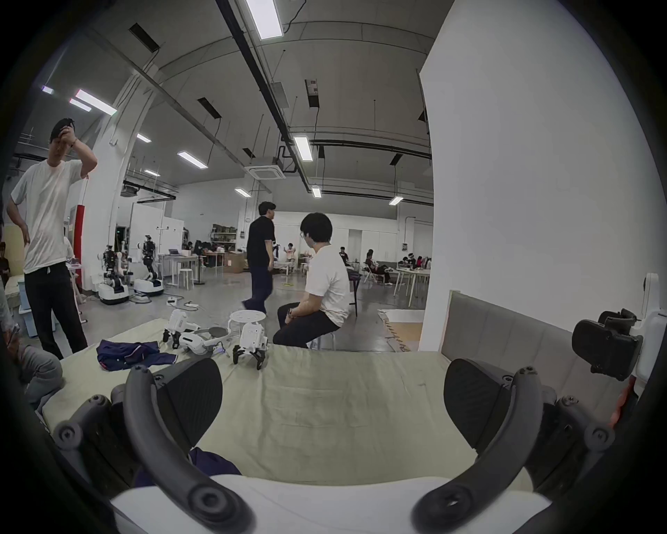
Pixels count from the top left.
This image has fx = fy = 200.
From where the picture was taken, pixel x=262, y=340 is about 0.959 meters away.
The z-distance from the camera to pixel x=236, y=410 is 0.495 meters.
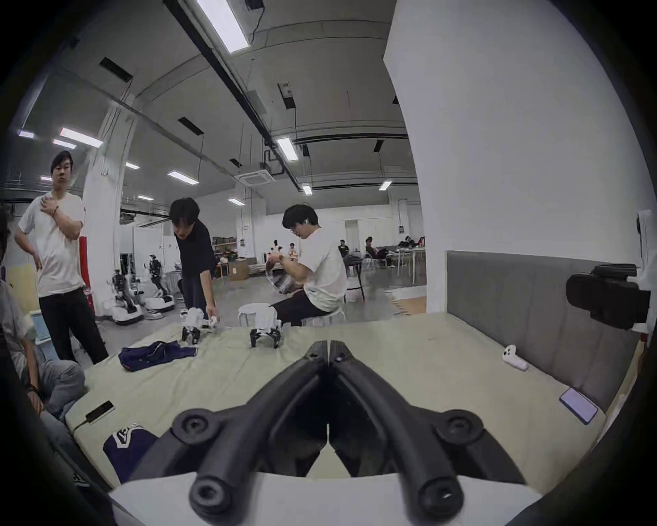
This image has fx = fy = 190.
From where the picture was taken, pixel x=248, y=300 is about 3.949 meters away.
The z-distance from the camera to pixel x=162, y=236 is 4.094 meters.
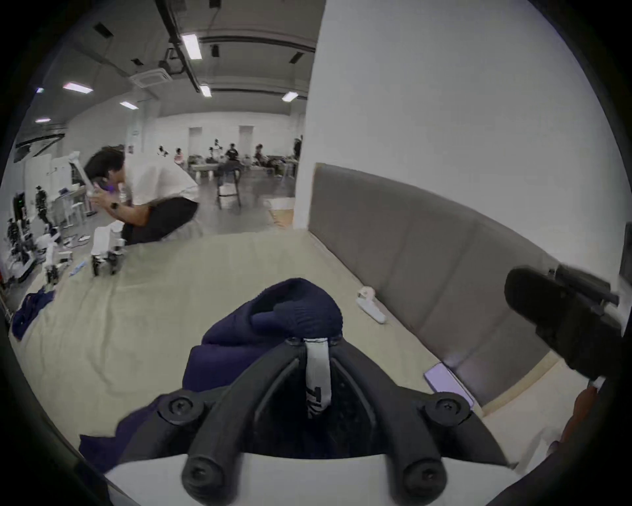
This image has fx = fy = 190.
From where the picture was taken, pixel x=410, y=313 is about 0.474 meters away.
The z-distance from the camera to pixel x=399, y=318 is 0.518 meters.
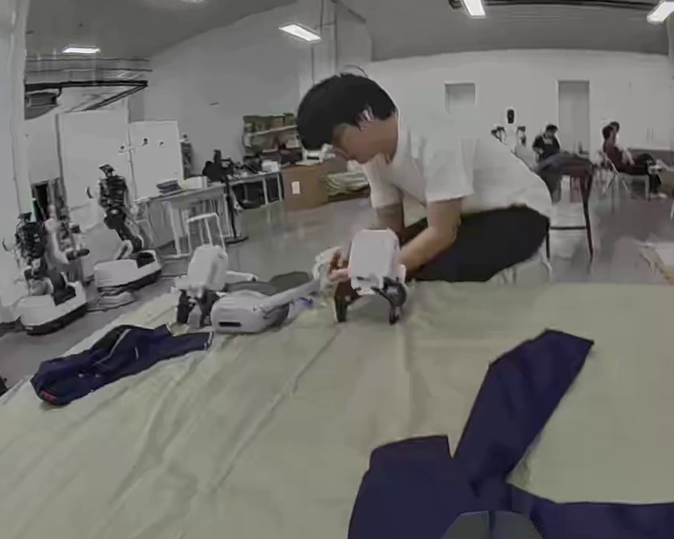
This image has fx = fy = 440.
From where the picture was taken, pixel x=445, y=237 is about 1.143 meters away.
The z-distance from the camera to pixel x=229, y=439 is 0.595 meters.
